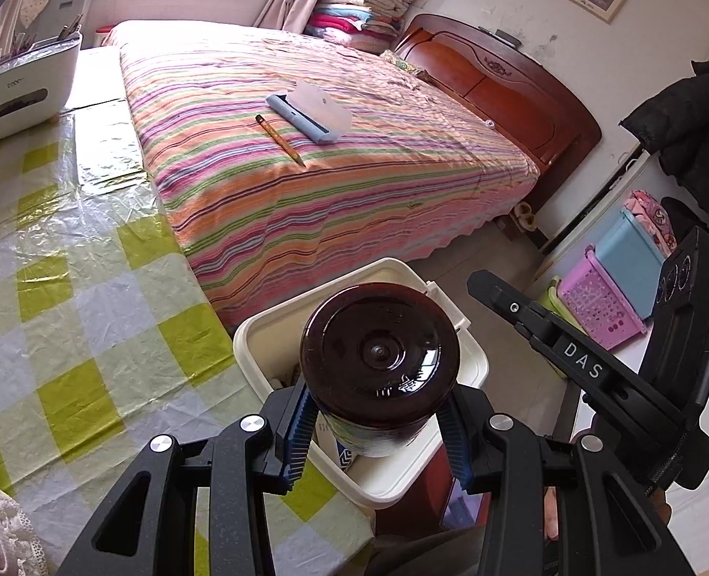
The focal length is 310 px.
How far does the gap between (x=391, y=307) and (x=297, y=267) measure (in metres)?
0.426

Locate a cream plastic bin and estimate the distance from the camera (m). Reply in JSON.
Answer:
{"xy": [270, 324], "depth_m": 0.237}

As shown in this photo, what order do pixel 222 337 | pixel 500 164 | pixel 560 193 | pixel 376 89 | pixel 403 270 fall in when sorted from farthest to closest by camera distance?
1. pixel 560 193
2. pixel 500 164
3. pixel 376 89
4. pixel 403 270
5. pixel 222 337

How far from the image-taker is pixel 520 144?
5.441ft

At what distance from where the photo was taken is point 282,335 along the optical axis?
0.251 m

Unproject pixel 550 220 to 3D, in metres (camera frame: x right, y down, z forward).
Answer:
(1.321, -0.465, 1.799)

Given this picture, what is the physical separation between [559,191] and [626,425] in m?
2.158

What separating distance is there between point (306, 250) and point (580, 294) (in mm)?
1070

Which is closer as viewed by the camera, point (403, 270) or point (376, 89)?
point (403, 270)

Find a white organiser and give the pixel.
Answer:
(21, 92)

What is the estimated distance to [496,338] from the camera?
1.124 m

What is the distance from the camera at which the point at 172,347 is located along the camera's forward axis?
0.193 metres

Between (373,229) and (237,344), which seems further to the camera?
(373,229)

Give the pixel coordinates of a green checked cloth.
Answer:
(66, 285)

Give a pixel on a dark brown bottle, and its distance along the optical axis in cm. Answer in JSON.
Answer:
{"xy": [381, 357], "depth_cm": 9.1}

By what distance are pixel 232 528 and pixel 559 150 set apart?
2.182 meters

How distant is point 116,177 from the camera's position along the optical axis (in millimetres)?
256

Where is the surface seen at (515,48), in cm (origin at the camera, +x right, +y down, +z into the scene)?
(109.4, -169.1, 150.2)

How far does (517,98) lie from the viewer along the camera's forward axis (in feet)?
5.284

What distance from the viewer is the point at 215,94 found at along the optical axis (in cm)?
43.9

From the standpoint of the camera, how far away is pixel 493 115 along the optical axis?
67.40 inches
